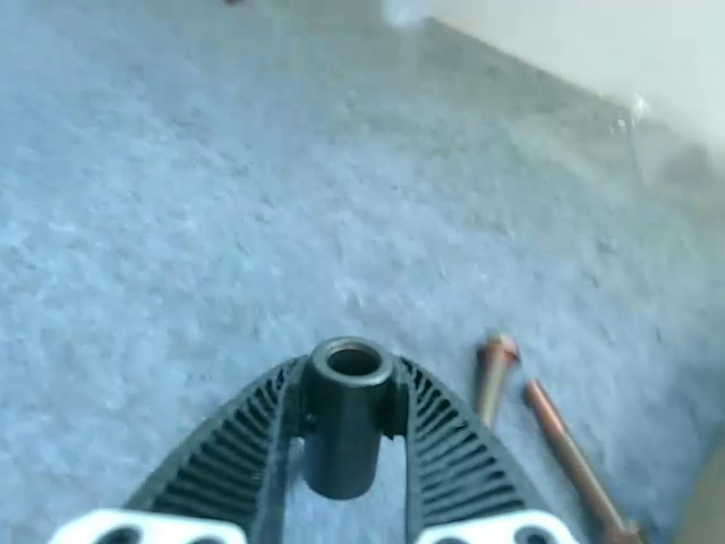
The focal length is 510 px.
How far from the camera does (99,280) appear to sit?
24.4 cm

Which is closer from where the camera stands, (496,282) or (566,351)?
(566,351)

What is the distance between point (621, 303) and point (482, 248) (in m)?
0.079

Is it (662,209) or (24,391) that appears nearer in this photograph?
(24,391)

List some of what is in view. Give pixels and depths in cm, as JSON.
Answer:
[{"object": "black sleeve", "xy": [342, 435], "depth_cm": 11.5}]

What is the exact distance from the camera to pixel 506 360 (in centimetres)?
23.1

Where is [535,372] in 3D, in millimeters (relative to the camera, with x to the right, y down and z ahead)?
(74, 47, 239)

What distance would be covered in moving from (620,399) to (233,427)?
19.7 cm

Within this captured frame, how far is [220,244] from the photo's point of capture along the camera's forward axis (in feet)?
0.887

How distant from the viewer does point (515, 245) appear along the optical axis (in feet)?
0.978

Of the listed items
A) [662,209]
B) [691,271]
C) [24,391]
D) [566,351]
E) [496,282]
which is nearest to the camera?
[24,391]

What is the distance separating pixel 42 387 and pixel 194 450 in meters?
0.155

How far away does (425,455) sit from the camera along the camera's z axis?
9.2cm

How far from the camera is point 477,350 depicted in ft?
0.796

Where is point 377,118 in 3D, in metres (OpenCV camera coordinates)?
(0.001, -0.113, 0.377)

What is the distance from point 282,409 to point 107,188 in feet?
0.787

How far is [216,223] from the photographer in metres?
0.280

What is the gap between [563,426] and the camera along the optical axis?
0.702ft
